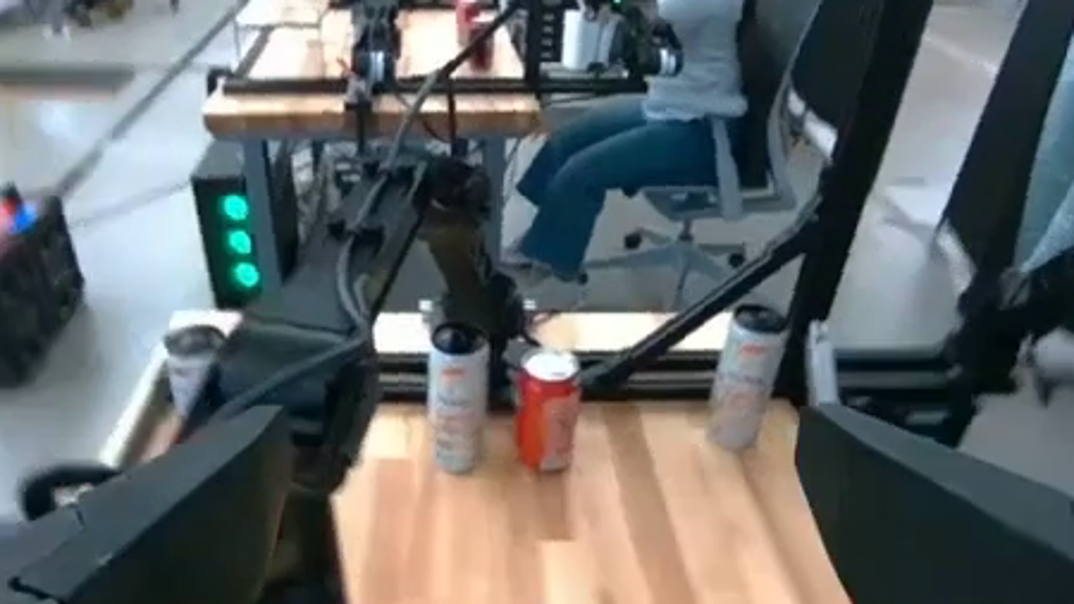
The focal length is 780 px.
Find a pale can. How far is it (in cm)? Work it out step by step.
Pixel: (461, 347)
Edge pixels: (428, 398), (488, 398)
Size in the image = 488 - 428 = 60 px
Actual size: about 5.9 cm
Depth = focal length * actual size / size in the image = 780 * 5.9 / 60 = 76.7 cm
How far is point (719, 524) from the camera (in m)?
0.76
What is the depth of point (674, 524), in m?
0.76
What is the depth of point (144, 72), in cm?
468.9
